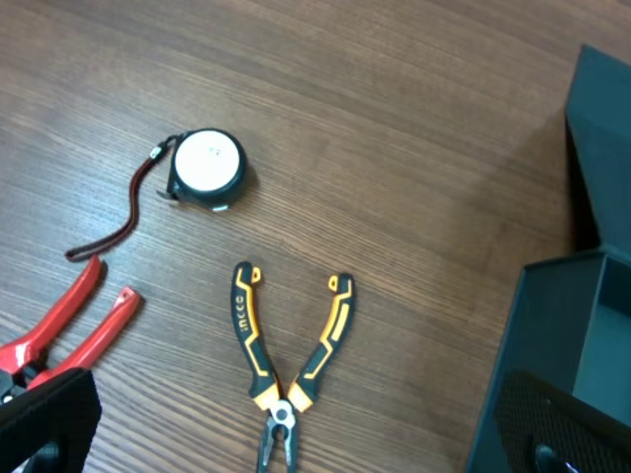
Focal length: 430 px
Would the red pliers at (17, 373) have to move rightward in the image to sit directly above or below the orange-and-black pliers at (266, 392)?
Yes.
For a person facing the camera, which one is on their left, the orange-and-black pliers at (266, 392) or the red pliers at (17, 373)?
The orange-and-black pliers.
